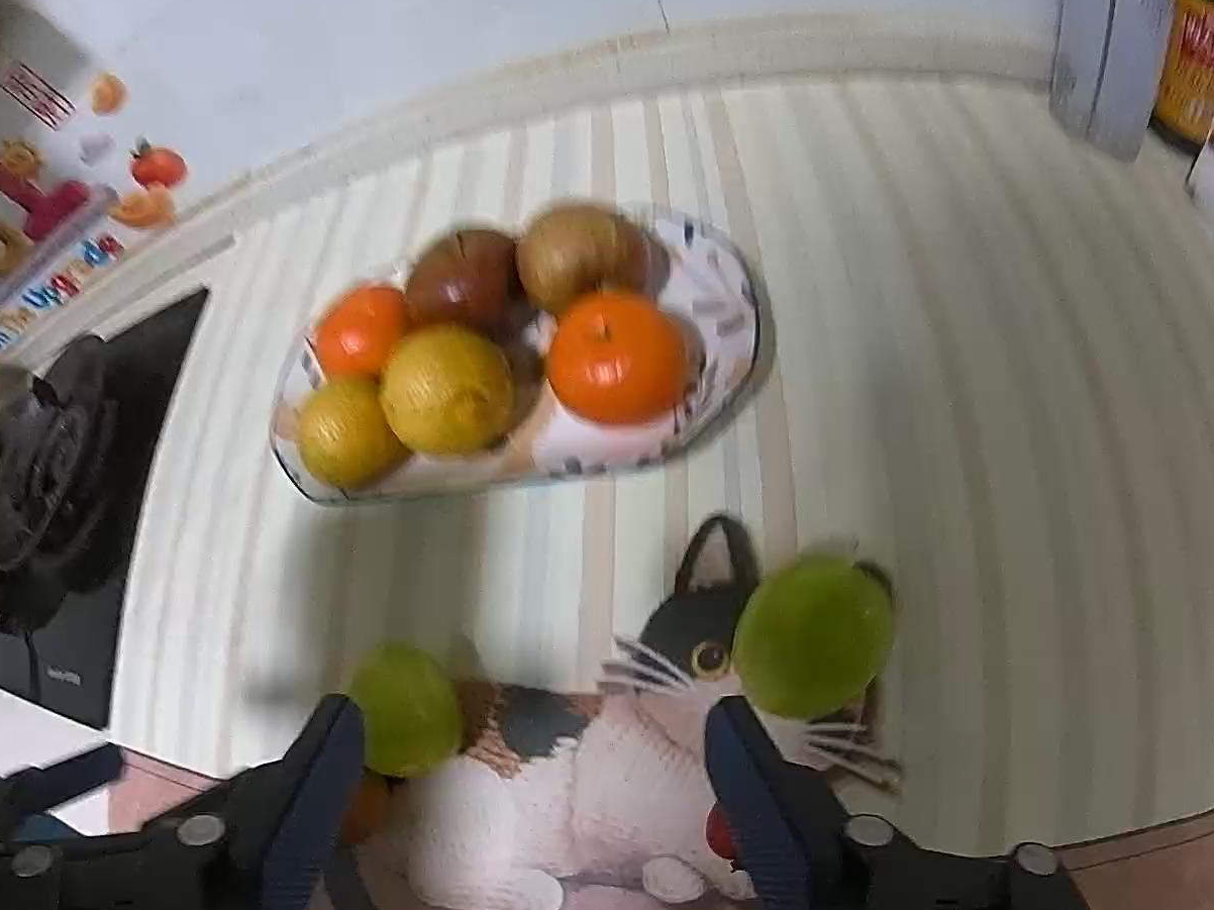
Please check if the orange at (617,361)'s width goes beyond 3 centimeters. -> yes
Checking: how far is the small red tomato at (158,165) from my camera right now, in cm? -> The z-distance from the camera to the small red tomato at (158,165) is 41.4 centimeters.
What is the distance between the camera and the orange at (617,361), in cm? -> Relative to the camera, the orange at (617,361) sits at a depth of 24.6 centimeters.
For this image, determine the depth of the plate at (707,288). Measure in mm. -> From where the picture was taken, the plate at (707,288) is about 282 millimeters away.
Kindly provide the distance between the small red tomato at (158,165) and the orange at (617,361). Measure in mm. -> The distance from the small red tomato at (158,165) to the orange at (617,361) is 492 millimeters.
